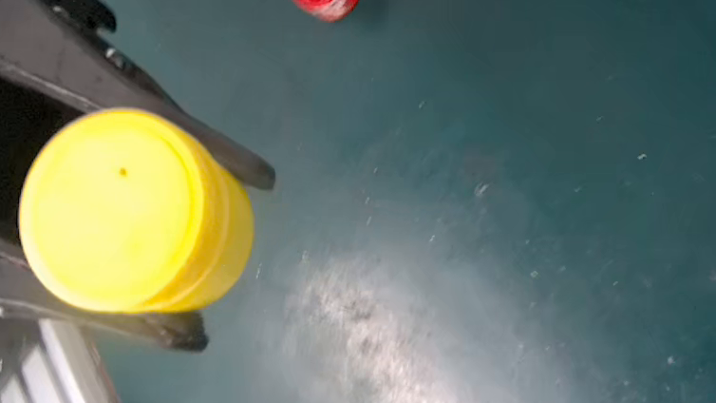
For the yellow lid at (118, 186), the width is 3 centimeters.
